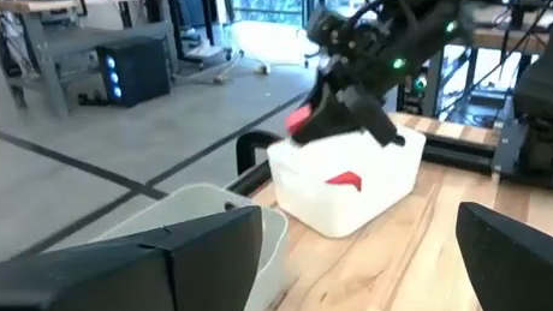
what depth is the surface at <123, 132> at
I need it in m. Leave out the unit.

2.830

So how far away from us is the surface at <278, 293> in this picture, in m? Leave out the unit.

0.401

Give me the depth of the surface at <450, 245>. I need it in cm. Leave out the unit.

44.5

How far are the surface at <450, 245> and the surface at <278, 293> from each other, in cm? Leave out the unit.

21.2

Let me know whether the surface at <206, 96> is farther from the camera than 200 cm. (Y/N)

Y

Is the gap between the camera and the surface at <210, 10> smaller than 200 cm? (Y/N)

N

